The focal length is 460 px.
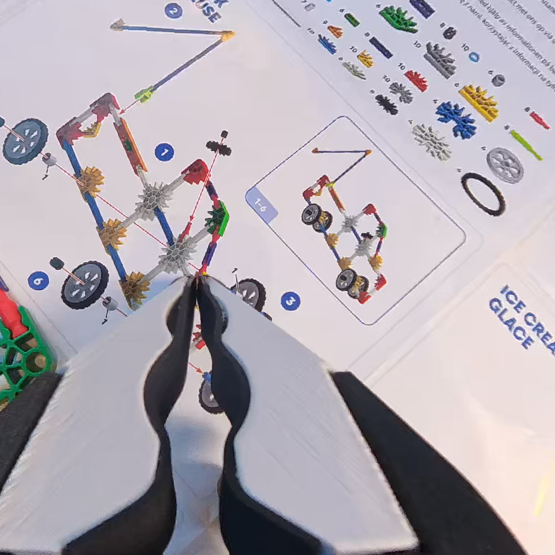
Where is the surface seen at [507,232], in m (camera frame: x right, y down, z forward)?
(0.081, -0.014, 0.189)

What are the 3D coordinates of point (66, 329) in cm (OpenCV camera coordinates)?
(-7.2, 1.8, 14.4)

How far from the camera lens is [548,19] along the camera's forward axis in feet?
0.730

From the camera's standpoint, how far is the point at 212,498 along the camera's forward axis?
13.8 cm

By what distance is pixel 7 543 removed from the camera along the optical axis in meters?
0.054

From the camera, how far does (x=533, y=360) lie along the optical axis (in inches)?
6.89

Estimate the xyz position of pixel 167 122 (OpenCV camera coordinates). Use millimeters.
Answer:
(-43, -56, 174)

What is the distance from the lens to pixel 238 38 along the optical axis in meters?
0.191

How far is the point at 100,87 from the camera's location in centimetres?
17.2

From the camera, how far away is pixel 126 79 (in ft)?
0.576

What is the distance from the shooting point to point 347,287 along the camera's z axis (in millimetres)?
170

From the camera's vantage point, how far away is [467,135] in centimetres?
19.9
